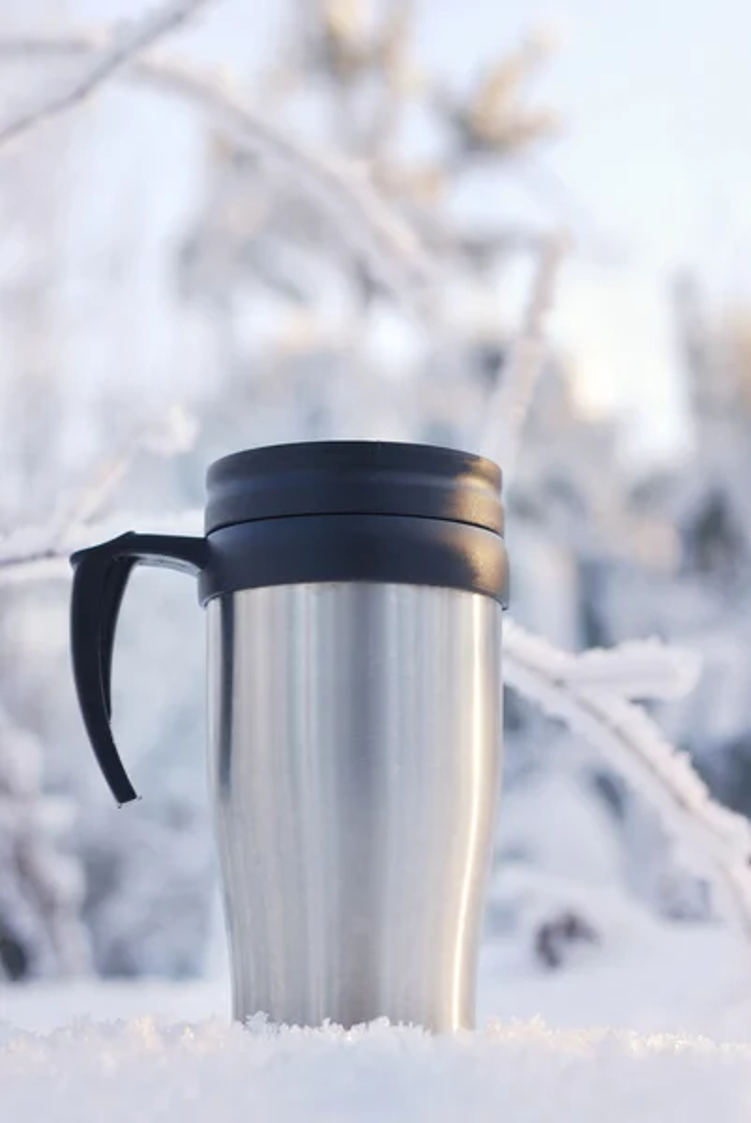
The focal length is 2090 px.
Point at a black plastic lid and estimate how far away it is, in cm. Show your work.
Location: (353, 481)
Opposite edges: (206, 481), (499, 485)
Size in pixels = sqrt((499 - 206)^2 + (485 - 481)^2) = 293 px
Real size ≈ 8.2 cm
Depth = focal length * real size / size in pixels = 2090 * 8.2 / 293 = 58.5 cm
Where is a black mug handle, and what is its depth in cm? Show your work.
Location: (102, 627)
Opposite edges: (118, 803), (132, 532)
Size in pixels = sqrt((132 - 118)^2 + (803 - 532)^2) = 271 px
Real size ≈ 7.9 cm
Depth = focal length * real size / size in pixels = 2090 * 7.9 / 271 = 60.9 cm
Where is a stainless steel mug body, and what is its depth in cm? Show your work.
Location: (336, 717)
Opposite edges: (313, 448), (364, 1020)
Size in pixels = sqrt((364 - 313)^2 + (1020 - 448)^2) = 574 px
Real size ≈ 16.2 cm
Depth = focal length * real size / size in pixels = 2090 * 16.2 / 574 = 59.0 cm
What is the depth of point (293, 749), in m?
0.583
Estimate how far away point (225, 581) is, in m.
0.600
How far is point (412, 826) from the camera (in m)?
0.585
